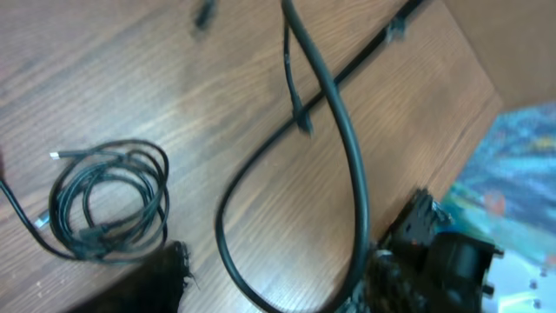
Which of the spot at pixel [44, 189] and the spot at pixel [253, 20] is at the greater distance from the camera?
[A] the spot at pixel [253, 20]
[B] the spot at pixel [44, 189]
A
If I'm looking through this camera, how far away is the spot at pixel [134, 34]?
[A] 25.0 centimeters
[B] 36.3 centimeters
B
Depth ordering question: the spot at pixel [110, 16] in front of the spot at pixel [78, 243] relative to the camera?
[A] No
[B] Yes
A
How far is the spot at pixel [124, 143] from me, looking through this camera?
[A] 33.9 centimeters
[B] 18.3 centimeters
[C] 9.9 centimeters
[D] 5.3 centimeters
A
Distance from the spot at pixel [134, 34] to the spot at pixel [478, 236]?
[A] 226.9 centimeters
[B] 741.7 centimeters
[C] 125.5 centimeters
[D] 410.3 centimeters
C
If you measured straight from the spot at pixel [78, 243] to the spot at pixel [253, 20] with a ruler, what would you get?
[A] 20.3 centimeters
[B] 10.9 centimeters
[C] 38.1 centimeters
[D] 71.3 centimeters
C
how far away is the spot at pixel [478, 236] from the camera in this shot
[A] 351.6 centimeters
[B] 192.7 centimeters
[C] 105.6 centimeters
[D] 641.4 centimeters
C
